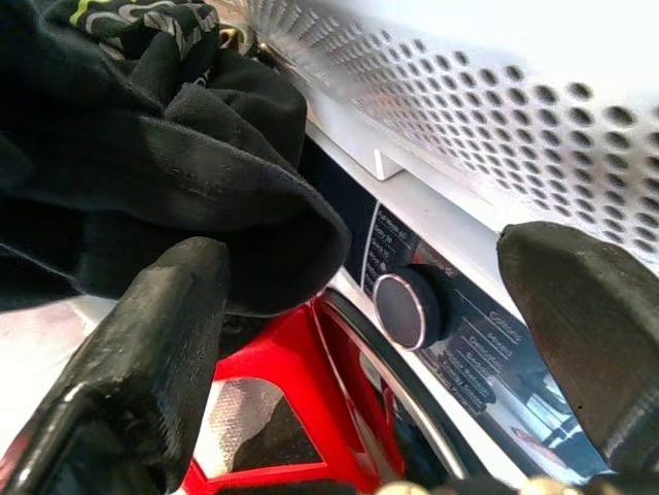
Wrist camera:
range to the point at [201, 261] = 3 inches
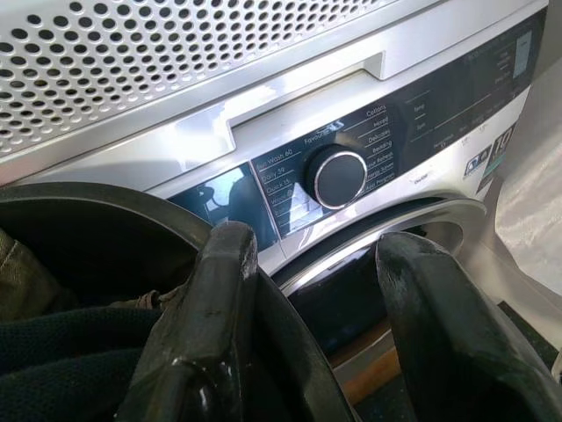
range to the point at [407, 38] = 10 inches
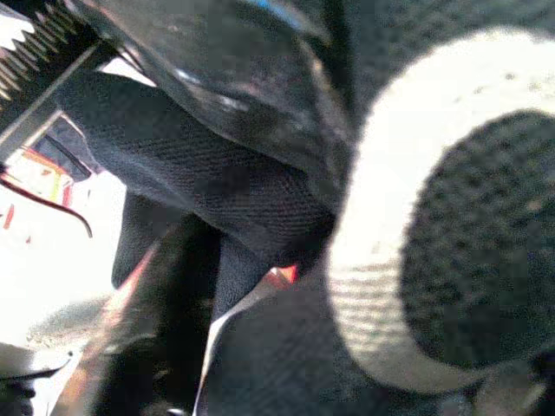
range to the point at [381, 146] = 2 inches
